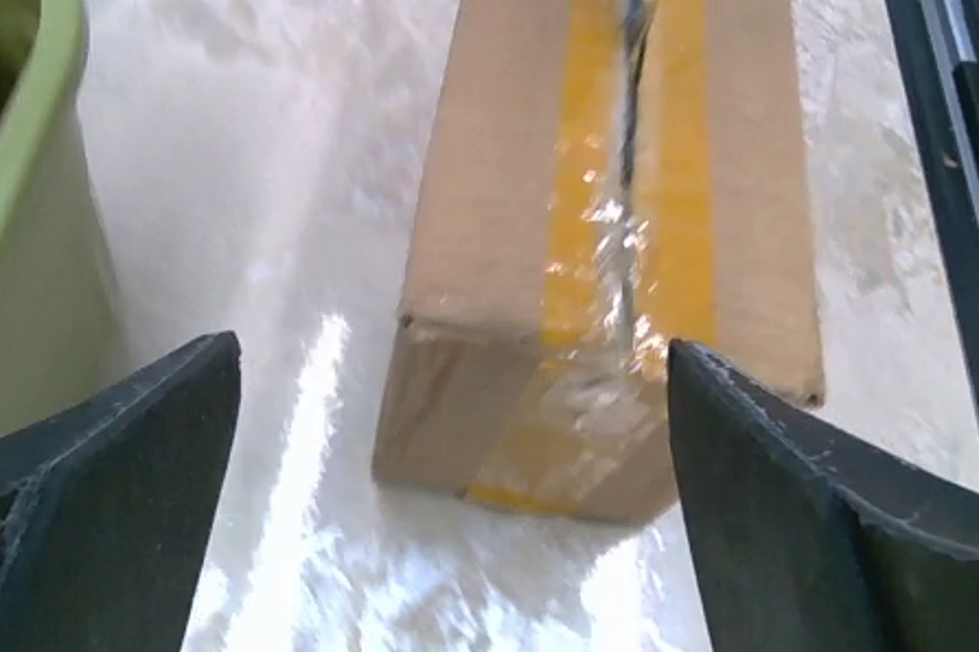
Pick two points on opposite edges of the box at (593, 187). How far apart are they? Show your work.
Real size ≈ 11.0 cm
Edges: (428, 158), (810, 226)
Size in pixels = √((810 - 428)² + (226 - 158)²) = 388 px
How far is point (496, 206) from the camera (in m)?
0.230
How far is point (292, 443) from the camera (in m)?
0.325
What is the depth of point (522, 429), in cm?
25.5
